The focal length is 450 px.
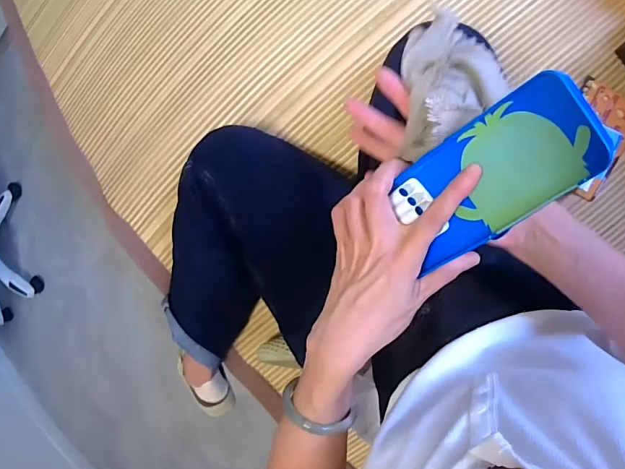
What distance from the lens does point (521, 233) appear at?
318 mm

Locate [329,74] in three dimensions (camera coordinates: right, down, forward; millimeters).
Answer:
(18, -221, 596)

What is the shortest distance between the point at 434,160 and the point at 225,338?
49.2cm

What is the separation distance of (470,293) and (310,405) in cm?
18.1

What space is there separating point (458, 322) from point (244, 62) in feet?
1.54

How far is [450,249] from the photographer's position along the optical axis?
32.6 centimetres

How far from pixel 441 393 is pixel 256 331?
0.44 metres

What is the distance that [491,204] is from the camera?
0.29 m

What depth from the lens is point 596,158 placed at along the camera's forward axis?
231 millimetres

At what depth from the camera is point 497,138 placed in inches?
10.80

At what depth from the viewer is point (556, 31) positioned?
486mm

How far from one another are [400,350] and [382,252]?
0.14 m

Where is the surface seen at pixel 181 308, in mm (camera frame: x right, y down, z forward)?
(-206, 115, 662)

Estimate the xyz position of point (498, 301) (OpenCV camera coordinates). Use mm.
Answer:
(171, 67, 389)

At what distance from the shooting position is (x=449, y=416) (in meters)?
0.29

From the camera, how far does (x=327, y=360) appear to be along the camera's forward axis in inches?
13.28

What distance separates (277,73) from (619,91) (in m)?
0.49

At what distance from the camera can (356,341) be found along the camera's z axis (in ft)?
1.08
